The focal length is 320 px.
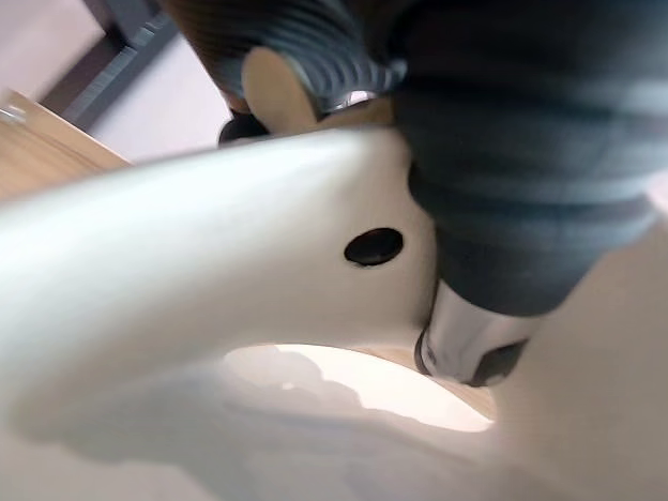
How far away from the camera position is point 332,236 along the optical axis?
73 mm

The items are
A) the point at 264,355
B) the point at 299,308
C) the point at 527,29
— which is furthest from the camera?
the point at 264,355

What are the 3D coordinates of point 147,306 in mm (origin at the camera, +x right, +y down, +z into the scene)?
(-44, 13, 77)

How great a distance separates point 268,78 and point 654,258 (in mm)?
92

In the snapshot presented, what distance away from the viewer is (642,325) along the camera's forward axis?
0.241 feet

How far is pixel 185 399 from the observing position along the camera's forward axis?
0.103 meters

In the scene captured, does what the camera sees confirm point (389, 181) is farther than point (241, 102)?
No

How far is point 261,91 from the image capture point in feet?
0.272

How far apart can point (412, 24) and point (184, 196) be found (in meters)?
0.050

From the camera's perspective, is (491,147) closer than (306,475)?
Yes

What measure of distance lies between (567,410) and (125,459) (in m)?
0.130

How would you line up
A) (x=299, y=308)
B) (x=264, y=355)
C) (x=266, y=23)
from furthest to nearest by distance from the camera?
(x=264, y=355) → (x=299, y=308) → (x=266, y=23)

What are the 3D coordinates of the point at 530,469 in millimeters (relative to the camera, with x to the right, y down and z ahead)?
(69, 77, 109)

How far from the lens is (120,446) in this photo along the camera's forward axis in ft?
0.293

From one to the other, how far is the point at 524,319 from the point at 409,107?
5.1cm

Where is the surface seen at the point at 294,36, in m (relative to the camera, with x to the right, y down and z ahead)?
(-0.008, -0.043, 0.067)

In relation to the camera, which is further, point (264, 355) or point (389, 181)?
point (264, 355)

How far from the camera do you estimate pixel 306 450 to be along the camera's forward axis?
112 mm

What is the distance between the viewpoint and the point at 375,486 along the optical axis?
0.109 m

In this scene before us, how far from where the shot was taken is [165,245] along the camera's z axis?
0.070 metres

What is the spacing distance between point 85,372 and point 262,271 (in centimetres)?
5.0

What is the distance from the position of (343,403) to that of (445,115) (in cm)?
11.1

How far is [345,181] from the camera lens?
0.066 meters
